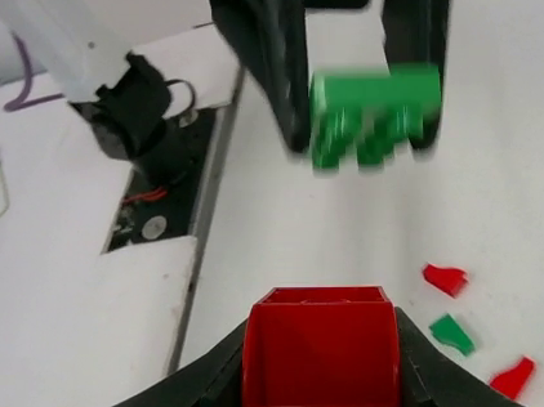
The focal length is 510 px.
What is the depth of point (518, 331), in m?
0.379
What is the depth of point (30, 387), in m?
0.502
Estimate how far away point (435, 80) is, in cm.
12.7
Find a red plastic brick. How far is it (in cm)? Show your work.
Location: (450, 280)
Edges: (424, 266), (464, 287)
Apparent span = √((464 − 424)² + (287 − 266)²) = 45 px
Physical span ≈ 3.6 cm
Depth = focal length × physical span / apparent span = 510 × 3.6 / 45 = 40.8 cm
